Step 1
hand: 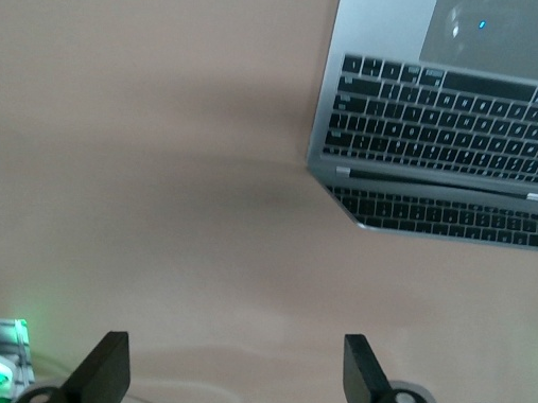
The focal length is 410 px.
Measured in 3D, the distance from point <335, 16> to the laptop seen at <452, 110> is 15 centimeters.
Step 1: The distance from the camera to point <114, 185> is 44 centimeters.
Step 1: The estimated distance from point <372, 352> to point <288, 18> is 31 centimeters.
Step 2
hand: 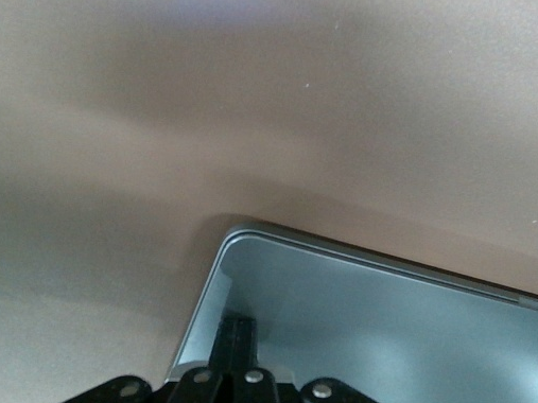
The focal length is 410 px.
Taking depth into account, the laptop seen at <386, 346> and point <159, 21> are 16 centimeters apart.
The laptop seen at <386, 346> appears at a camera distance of 18 centimeters.
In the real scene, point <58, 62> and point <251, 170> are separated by 6 centimeters, point to point.
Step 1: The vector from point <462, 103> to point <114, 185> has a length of 37 centimeters.
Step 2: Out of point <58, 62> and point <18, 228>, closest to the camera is point <58, 62>.
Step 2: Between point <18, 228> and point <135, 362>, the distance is 8 centimeters.
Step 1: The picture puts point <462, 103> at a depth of 40 centimeters.
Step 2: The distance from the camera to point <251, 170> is 14 centimeters.
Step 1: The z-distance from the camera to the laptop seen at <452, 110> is 41 centimeters.
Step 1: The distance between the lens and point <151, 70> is 38 centimeters.
